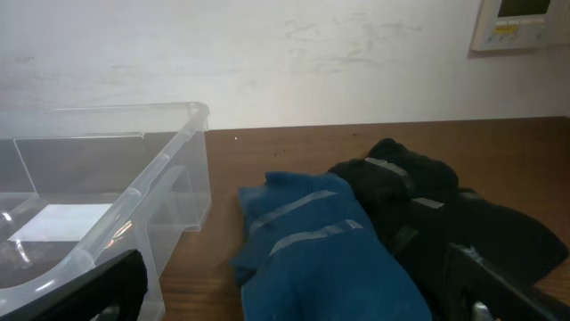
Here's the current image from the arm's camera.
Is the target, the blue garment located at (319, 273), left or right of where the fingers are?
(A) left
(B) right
(B) right
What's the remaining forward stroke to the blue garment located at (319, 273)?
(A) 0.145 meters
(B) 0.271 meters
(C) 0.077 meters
(C) 0.077 meters
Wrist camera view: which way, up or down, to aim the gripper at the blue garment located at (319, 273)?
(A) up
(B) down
(B) down
